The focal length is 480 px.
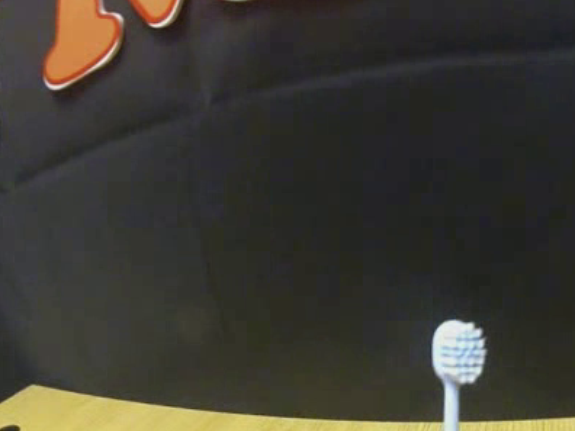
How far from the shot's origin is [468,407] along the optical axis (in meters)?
0.318

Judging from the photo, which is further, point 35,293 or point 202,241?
point 35,293

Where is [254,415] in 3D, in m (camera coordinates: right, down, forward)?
(-0.043, 0.220, 0.427)

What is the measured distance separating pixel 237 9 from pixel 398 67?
137 millimetres

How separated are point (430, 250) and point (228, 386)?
0.260 m

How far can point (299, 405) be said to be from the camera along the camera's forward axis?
0.394m

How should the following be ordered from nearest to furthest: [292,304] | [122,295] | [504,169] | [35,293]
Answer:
[504,169] → [292,304] → [122,295] → [35,293]

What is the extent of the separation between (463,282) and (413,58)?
0.172m

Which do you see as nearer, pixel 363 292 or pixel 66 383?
pixel 363 292

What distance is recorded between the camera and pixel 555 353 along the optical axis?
27.3 centimetres

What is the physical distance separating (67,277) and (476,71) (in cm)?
47.8

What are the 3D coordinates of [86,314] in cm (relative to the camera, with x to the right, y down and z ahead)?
(-24.4, 11.4, 50.4)

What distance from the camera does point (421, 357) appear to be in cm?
32.4

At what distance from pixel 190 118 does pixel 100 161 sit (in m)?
0.123

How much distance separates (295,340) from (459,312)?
0.141 m

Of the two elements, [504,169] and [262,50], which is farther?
[262,50]

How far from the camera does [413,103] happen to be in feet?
0.914

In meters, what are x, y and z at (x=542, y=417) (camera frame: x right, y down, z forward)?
(0.194, 0.179, 0.291)

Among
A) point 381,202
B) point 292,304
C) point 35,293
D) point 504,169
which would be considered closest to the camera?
point 504,169

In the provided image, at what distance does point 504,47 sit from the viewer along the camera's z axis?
243 millimetres

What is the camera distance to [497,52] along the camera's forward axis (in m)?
0.246

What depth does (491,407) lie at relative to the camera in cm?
30.8

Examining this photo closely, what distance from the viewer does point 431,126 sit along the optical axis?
0.907ft
